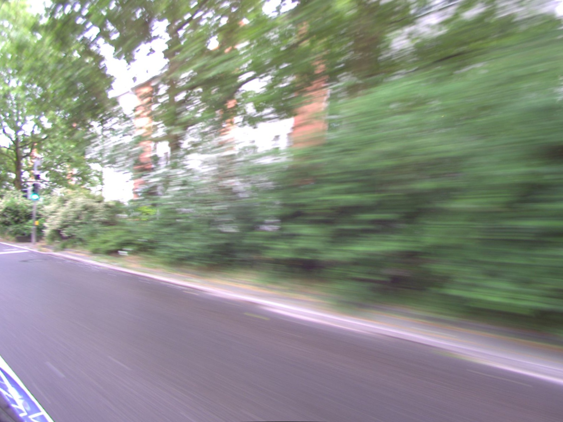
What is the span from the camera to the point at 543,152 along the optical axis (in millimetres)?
3346

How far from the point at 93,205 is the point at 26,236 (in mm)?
8918

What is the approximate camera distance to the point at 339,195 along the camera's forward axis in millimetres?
4872

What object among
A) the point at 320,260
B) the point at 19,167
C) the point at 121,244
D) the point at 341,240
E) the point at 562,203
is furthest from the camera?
the point at 19,167

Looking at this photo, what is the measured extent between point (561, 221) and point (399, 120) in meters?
1.85

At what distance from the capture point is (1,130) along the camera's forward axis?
22215 mm

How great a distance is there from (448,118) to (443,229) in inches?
52.7

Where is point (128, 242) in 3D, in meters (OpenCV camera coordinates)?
(-4.46, 0.89, 10.34)

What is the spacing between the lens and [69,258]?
11.8 m

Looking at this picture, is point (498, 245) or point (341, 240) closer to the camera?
point (498, 245)

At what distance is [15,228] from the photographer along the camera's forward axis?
19845mm

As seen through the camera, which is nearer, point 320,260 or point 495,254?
point 495,254

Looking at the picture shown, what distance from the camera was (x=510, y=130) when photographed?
433 centimetres

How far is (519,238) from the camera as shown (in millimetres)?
3688

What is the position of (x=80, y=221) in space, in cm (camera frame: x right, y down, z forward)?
(-752, 39, 1322)

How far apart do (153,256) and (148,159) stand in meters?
2.53

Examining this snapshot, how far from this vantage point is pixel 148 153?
911cm

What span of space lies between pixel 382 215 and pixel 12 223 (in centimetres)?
2318

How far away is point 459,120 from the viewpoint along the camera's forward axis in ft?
14.4

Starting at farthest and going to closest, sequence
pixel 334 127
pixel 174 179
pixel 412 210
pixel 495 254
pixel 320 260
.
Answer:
pixel 174 179 > pixel 320 260 > pixel 334 127 > pixel 412 210 > pixel 495 254

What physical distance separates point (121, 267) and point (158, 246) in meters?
1.22

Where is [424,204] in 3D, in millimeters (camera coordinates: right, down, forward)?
(1827, -85, 4441)

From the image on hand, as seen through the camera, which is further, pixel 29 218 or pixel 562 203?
pixel 29 218
